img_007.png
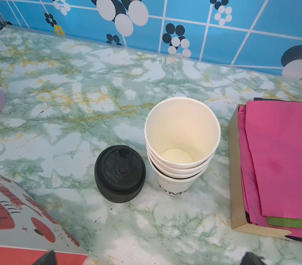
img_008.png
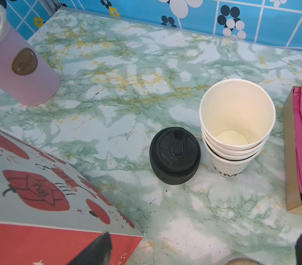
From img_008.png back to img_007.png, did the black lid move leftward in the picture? yes
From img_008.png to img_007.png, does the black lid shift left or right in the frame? left
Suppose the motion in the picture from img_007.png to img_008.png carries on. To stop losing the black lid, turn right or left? right
